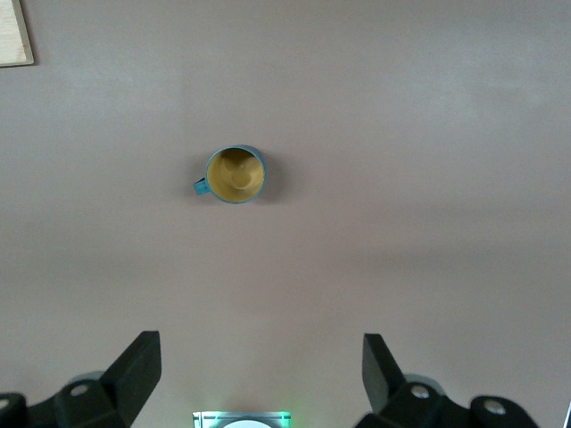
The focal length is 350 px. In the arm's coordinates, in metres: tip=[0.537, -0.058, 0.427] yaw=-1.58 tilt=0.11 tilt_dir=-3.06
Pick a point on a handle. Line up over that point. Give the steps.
Handle: pixel (201, 187)
Going straight down, the gripper lands at: (275, 194)
Offset right in the image ≈ -0.107 m
Offset up in the image ≈ 0.024 m
Image right, in the arm's axes = (cos(yaw), sin(yaw)) = (cos(-1.58), sin(-1.58)) = (-0.009, -1.000)
Image up, in the arm's axes = (-sin(yaw), cos(yaw)) = (1.000, -0.009)
Move = offset right × image right + offset up × image up = -0.107 × (-0.009, -1.000) + 0.024 × (1.000, -0.009) = (0.025, 0.107) m
New position = tip + move = (0.537, -0.058) + (0.025, 0.107) = (0.562, 0.049) m
Distance to move = √(0.025² + 0.107²) = 0.110 m
Lined up already (within 0.02 m)? 0.110 ≥ 0.02, so no
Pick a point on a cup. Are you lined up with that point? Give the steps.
Cup: pixel (235, 177)
Going straight down, the gripper lands at: (275, 194)
Offset right in the image ≈ -0.066 m
Offset up in the image ≈ 0.029 m
Image right, in the arm's axes = (cos(yaw), sin(yaw)) = (cos(-1.58), sin(-1.58)) = (-0.009, -1.000)
Image up, in the arm's axes = (-sin(yaw), cos(yaw)) = (1.000, -0.009)
Move = offset right × image right + offset up × image up = -0.066 × (-0.009, -1.000) + 0.029 × (1.000, -0.009) = (0.030, 0.066) m
New position = tip + move = (0.537, -0.058) + (0.030, 0.066) = (0.567, 0.008) m
Distance to move = √(0.030² + 0.066²) = 0.072 m
Lined up (within 0.02 m)? 0.072 ≥ 0.02, so no
